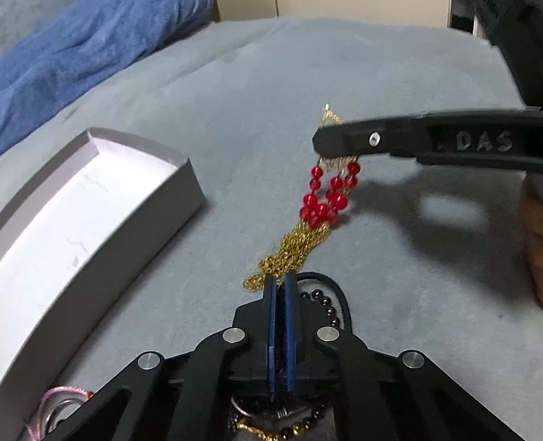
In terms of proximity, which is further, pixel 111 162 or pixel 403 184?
pixel 111 162

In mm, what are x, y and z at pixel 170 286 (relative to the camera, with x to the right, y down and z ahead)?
(-58, 38, 148)

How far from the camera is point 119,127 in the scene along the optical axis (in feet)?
1.049

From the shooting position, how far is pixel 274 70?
0.356 m

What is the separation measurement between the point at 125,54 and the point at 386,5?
103.9 cm

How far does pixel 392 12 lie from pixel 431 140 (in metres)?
1.213

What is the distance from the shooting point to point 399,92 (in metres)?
0.265

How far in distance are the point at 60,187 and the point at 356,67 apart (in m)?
0.403

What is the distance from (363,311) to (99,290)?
140mm

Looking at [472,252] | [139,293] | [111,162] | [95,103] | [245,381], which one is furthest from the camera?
[95,103]

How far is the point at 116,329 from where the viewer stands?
132 mm

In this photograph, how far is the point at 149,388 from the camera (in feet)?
0.187

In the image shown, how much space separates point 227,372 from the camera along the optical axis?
0.069 m

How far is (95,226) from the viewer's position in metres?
0.189

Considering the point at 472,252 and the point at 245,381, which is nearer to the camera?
the point at 245,381

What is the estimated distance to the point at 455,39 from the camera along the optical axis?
0.379m

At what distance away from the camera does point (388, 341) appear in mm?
108

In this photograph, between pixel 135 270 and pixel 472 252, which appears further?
pixel 135 270

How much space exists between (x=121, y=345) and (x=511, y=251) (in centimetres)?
23.5

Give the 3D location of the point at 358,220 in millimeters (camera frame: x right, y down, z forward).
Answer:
(52, 0, 158)

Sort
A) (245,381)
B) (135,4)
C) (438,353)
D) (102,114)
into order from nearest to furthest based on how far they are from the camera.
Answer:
(245,381), (438,353), (102,114), (135,4)

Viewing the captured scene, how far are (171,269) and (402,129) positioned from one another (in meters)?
0.143

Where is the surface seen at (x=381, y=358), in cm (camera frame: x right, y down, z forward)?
(3.3, 4.3, 7.2)
